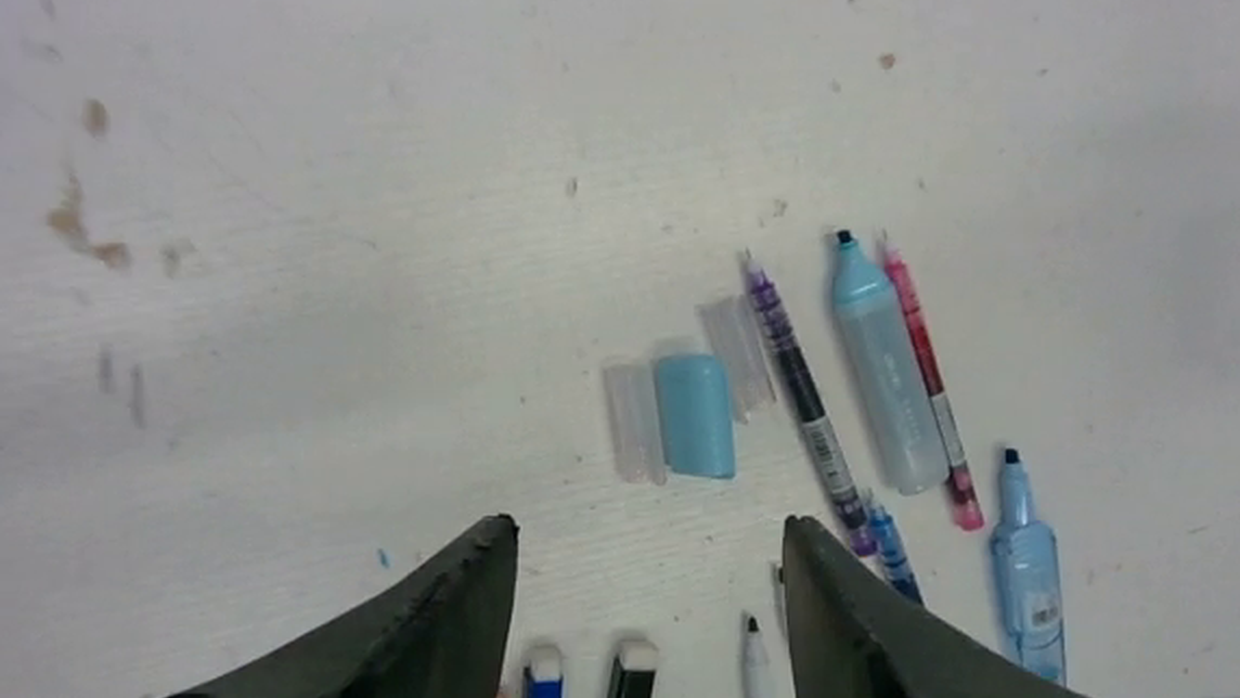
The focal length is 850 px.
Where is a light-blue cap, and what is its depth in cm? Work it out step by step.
Position in the image: (690, 380)
Endpoints: (688, 353), (704, 476)
Apparent span = √((704 − 688)² + (476 − 353)²) = 124 px
Physical span ≈ 4.1 cm
Depth = focal length × physical span / apparent span = 850 × 4.1 / 124 = 28.1 cm
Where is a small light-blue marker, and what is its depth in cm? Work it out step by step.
Position in the image: (1024, 543)
Endpoints: (995, 570), (1055, 565)
Apparent span = √((1055 − 995)² + (570 − 565)²) = 60 px
Physical span ≈ 2.5 cm
Depth = focal length × physical span / apparent span = 850 × 2.5 / 60 = 35.4 cm
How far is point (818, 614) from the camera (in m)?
0.102
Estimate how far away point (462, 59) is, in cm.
26.3
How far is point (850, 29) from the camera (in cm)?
30.5
